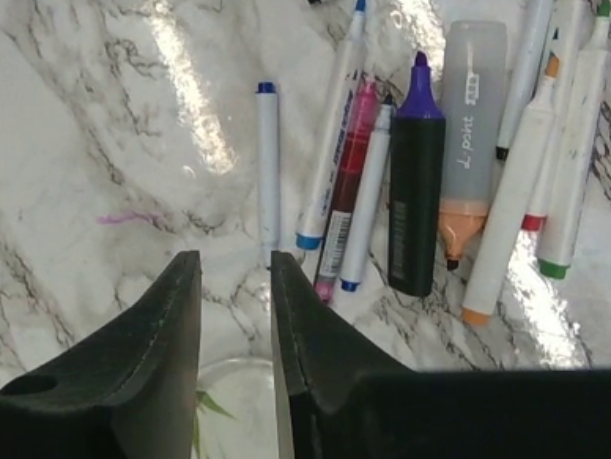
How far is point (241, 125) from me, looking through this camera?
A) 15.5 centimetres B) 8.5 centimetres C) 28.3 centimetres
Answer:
C
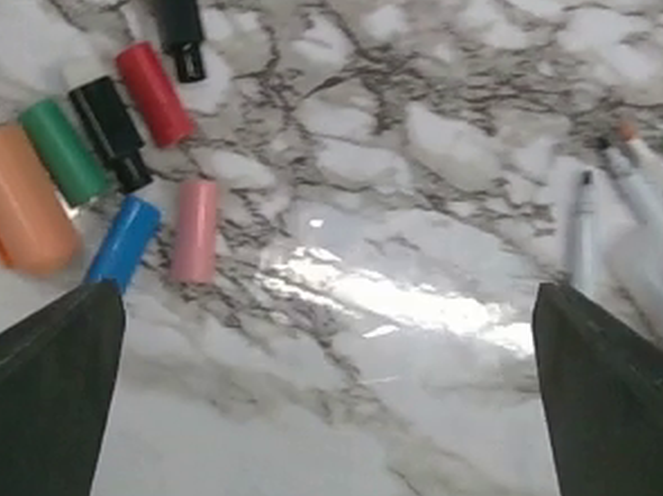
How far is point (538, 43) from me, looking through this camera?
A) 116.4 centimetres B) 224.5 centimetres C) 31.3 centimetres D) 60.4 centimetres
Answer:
C
